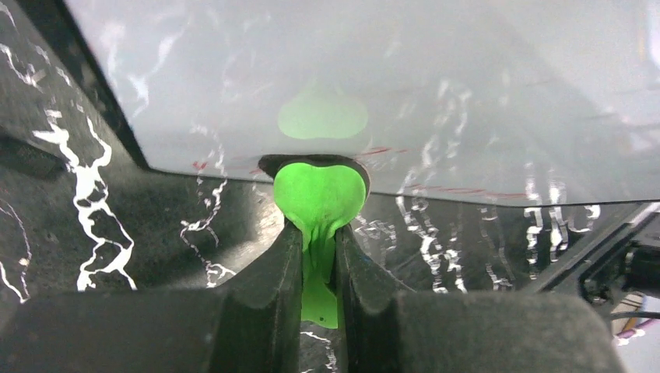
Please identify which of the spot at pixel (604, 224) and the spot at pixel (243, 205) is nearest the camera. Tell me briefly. It looks like the spot at pixel (243, 205) is nearer.
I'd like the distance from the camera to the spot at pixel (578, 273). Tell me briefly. 395 mm or so.
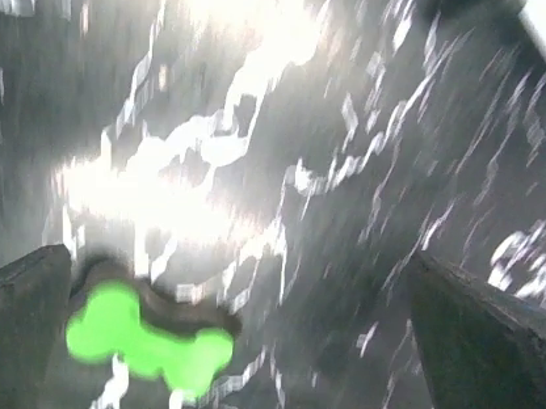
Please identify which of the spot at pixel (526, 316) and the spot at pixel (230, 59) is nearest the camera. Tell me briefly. It looks like the spot at pixel (526, 316) is nearer.
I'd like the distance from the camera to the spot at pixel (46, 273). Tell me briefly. 130 mm or so.
